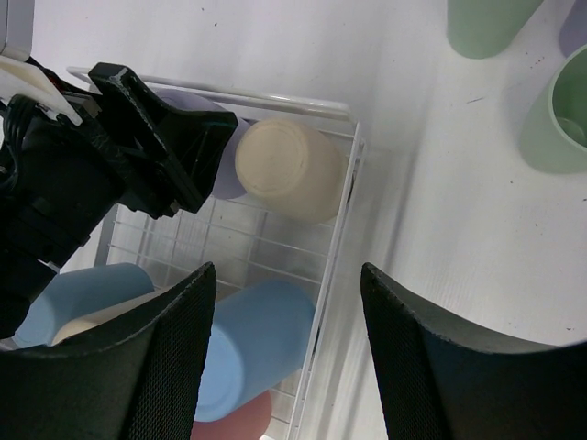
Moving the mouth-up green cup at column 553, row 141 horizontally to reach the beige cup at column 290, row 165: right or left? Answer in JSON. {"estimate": "left"}
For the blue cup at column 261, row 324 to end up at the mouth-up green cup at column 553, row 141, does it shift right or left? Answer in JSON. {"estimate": "right"}
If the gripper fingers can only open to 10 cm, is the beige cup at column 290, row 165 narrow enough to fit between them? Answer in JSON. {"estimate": true}
